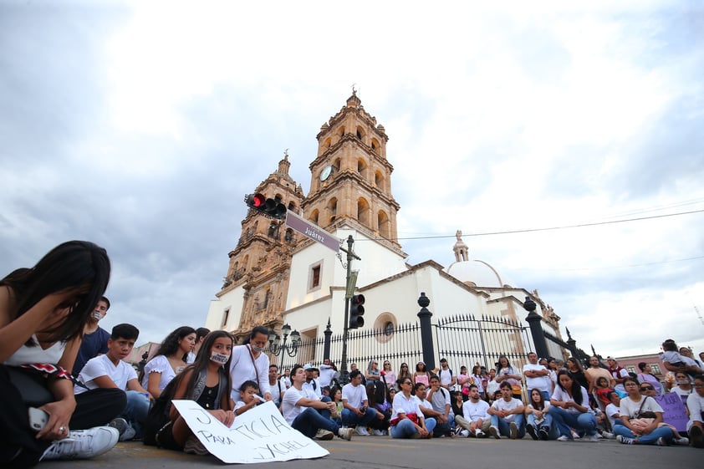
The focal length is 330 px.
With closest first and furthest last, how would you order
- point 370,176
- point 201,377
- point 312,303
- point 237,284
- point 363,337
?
point 201,377, point 363,337, point 312,303, point 370,176, point 237,284

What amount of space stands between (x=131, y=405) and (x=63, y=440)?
1868mm

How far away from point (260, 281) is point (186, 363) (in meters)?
23.2

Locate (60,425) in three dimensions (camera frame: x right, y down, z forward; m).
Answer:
(-1.59, 1.04, 1.80)

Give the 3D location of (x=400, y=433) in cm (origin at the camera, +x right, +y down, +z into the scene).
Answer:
(84, 342, 568)

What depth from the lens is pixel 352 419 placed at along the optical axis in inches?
259

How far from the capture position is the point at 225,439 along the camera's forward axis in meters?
2.53

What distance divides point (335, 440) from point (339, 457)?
251cm

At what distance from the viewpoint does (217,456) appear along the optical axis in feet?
7.14

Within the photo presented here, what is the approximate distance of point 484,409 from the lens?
705 cm

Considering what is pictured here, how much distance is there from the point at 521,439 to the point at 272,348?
14508mm

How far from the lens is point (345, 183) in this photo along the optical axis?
915 inches

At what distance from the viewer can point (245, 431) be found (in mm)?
2822

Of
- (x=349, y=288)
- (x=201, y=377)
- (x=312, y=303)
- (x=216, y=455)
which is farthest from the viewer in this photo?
(x=312, y=303)

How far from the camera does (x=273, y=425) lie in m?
3.09

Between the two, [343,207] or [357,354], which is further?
[343,207]

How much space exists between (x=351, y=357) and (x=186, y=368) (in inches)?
519

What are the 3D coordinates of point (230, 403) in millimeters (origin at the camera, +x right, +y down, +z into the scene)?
(-1227, 1703, 3336)

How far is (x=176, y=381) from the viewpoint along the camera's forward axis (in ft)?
9.86

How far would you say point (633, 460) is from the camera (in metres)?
2.99

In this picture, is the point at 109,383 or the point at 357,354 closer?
the point at 109,383

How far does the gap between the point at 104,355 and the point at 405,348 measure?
12.4 meters

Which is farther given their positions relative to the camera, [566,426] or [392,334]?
[392,334]
